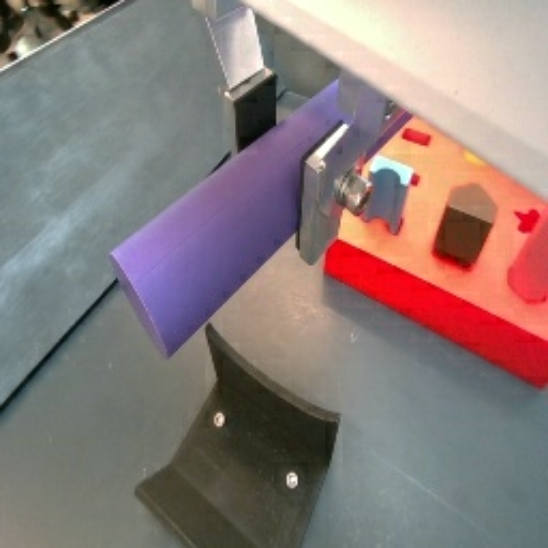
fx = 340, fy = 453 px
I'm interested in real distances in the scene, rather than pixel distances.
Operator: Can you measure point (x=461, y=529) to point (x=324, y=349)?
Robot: 15.7cm
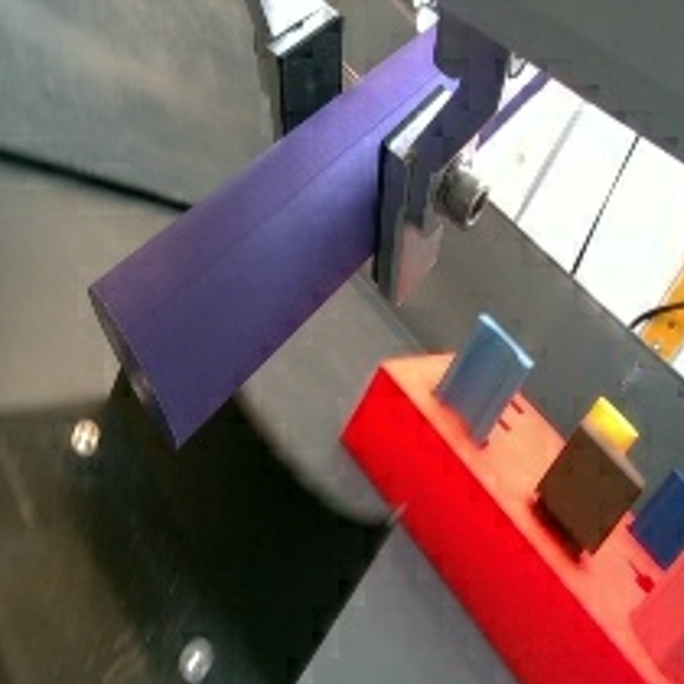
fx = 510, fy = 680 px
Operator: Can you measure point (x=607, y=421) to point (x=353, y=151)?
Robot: 36.7cm
